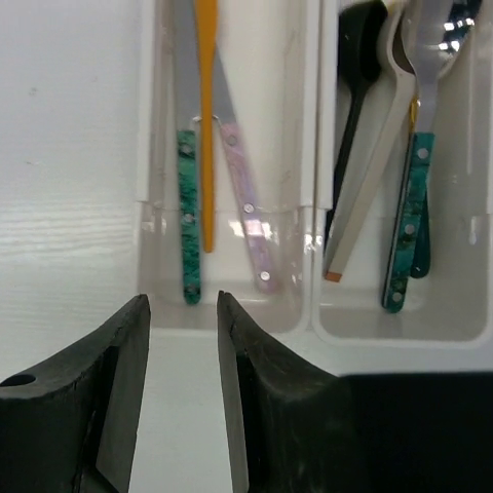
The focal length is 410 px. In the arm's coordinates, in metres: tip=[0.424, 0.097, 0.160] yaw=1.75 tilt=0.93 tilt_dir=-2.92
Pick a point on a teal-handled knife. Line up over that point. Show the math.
Teal-handled knife: pixel (189, 216)
Spot straight below the gripper: (199, 289)
Gap right in the picture ~ -0.007 m
Gap up in the picture ~ 0.048 m
Picture right, in the arm's axes = (cos(yaw), sin(yaw)) = (cos(1.75), sin(1.75)) = (-0.178, 0.984)
Picture up, in the arm's axes = (-sin(yaw), cos(yaw)) = (-0.984, -0.178)
Move = gap right * picture right + gap up * picture up = -0.007 * (-0.178, 0.984) + 0.048 * (-0.984, -0.178) = (-0.046, -0.015) m
Target = tip + move = (0.424, 0.097) + (-0.046, -0.015) = (0.378, 0.082) m
Distance to move = sqrt((-0.046)**2 + (-0.015)**2) = 0.048 m
Lined up already (within 0.02 m)? 0.048 >= 0.02, so no
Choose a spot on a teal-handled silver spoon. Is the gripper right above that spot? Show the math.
Teal-handled silver spoon: pixel (409, 216)
Spot straight below the gripper: (199, 289)
Gap right in the picture ~ 0.130 m
Gap up in the picture ~ 0.044 m
Picture right, in the arm's axes = (cos(yaw), sin(yaw)) = (cos(1.75), sin(1.75)) = (-0.178, 0.984)
Picture up, in the arm's axes = (-sin(yaw), cos(yaw)) = (-0.984, -0.178)
Move = gap right * picture right + gap up * picture up = 0.130 * (-0.178, 0.984) + 0.044 * (-0.984, -0.178) = (-0.066, 0.120) m
Target = tip + move = (0.424, 0.097) + (-0.066, 0.120) = (0.358, 0.217) m
Distance to move = sqrt((-0.066)**2 + 0.120**2) = 0.137 m
Lined up (within 0.02 m)? 0.137 >= 0.02, so no
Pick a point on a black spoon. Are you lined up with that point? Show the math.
Black spoon: pixel (355, 103)
Spot straight below the gripper: (199, 289)
Gap right in the picture ~ 0.099 m
Gap up in the picture ~ 0.114 m
Picture right, in the arm's axes = (cos(yaw), sin(yaw)) = (cos(1.75), sin(1.75)) = (-0.178, 0.984)
Picture up, in the arm's axes = (-sin(yaw), cos(yaw)) = (-0.984, -0.178)
Move = gap right * picture right + gap up * picture up = 0.099 * (-0.178, 0.984) + 0.114 * (-0.984, -0.178) = (-0.130, 0.077) m
Target = tip + move = (0.424, 0.097) + (-0.130, 0.077) = (0.294, 0.174) m
Distance to move = sqrt((-0.130)**2 + 0.077**2) = 0.151 m
Lined up (within 0.02 m)? 0.151 >= 0.02, so no
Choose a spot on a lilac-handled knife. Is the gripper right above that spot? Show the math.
Lilac-handled knife: pixel (242, 205)
Spot straight below the gripper: (199, 289)
Gap right in the picture ~ 0.029 m
Gap up in the picture ~ 0.055 m
Picture right, in the arm's axes = (cos(yaw), sin(yaw)) = (cos(1.75), sin(1.75)) = (-0.178, 0.984)
Picture up, in the arm's axes = (-sin(yaw), cos(yaw)) = (-0.984, -0.178)
Move = gap right * picture right + gap up * picture up = 0.029 * (-0.178, 0.984) + 0.055 * (-0.984, -0.178) = (-0.059, 0.019) m
Target = tip + move = (0.424, 0.097) + (-0.059, 0.019) = (0.365, 0.116) m
Distance to move = sqrt((-0.059)**2 + 0.019**2) = 0.062 m
Lined up (within 0.02 m)? 0.062 >= 0.02, so no
